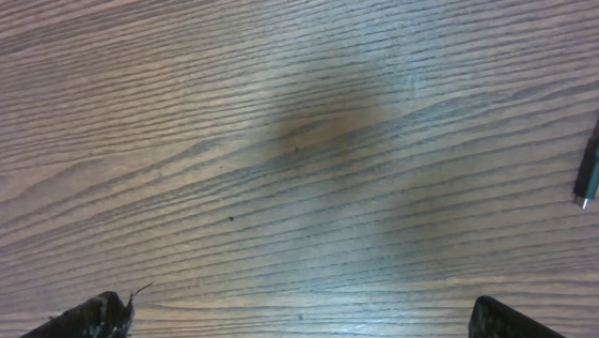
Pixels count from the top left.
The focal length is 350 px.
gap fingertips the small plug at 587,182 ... 0.21 meters
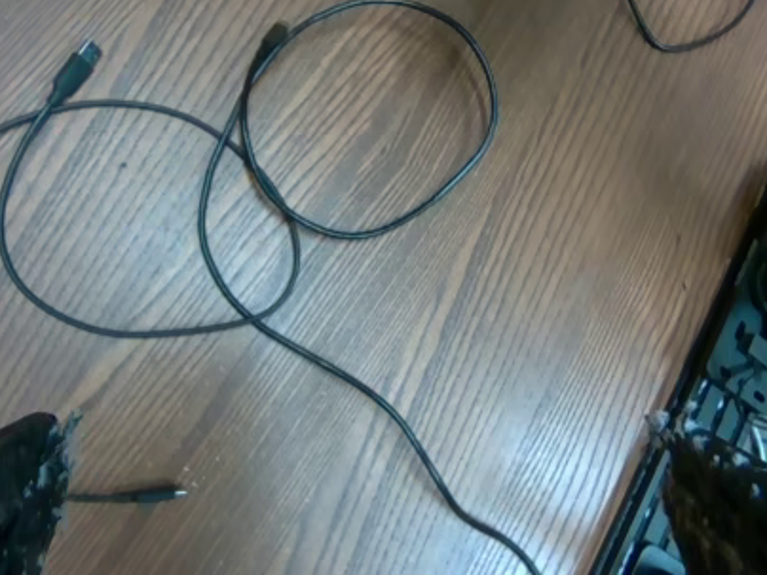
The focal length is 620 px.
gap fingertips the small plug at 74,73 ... 0.39 meters
